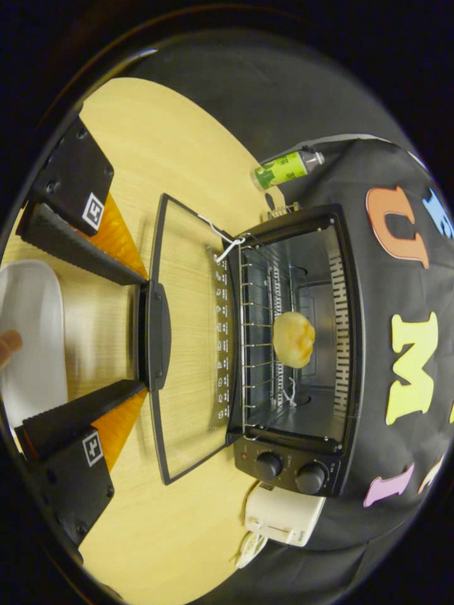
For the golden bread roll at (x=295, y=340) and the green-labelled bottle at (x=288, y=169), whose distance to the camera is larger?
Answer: Between the golden bread roll at (x=295, y=340) and the green-labelled bottle at (x=288, y=169), the more distant from the lens is the green-labelled bottle.
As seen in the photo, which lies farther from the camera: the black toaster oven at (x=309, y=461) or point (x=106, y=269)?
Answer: Of the black toaster oven at (x=309, y=461) and point (x=106, y=269), the more remote from the camera is the black toaster oven at (x=309, y=461).
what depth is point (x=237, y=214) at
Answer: The camera is separated from point (x=237, y=214) by 34.2cm.
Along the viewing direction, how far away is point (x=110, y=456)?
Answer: The range from the camera to point (x=110, y=456) is 6.6cm.
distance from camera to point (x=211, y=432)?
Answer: The z-distance from the camera to point (x=211, y=432) is 22.0cm.
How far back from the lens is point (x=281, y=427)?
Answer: The estimated depth of point (x=281, y=427) from the camera is 20.8cm.
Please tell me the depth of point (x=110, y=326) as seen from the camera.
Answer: Point (x=110, y=326) sits 14.6cm from the camera.
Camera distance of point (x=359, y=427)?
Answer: The camera sees point (x=359, y=427) at a depth of 39.8cm.
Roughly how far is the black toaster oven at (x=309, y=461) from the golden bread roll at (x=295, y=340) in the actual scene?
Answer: The distance separating the black toaster oven at (x=309, y=461) and the golden bread roll at (x=295, y=340) is roughly 14.1cm.
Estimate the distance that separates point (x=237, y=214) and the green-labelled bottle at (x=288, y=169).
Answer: The straight-line distance between point (x=237, y=214) and the green-labelled bottle at (x=288, y=169) is 20.4cm.
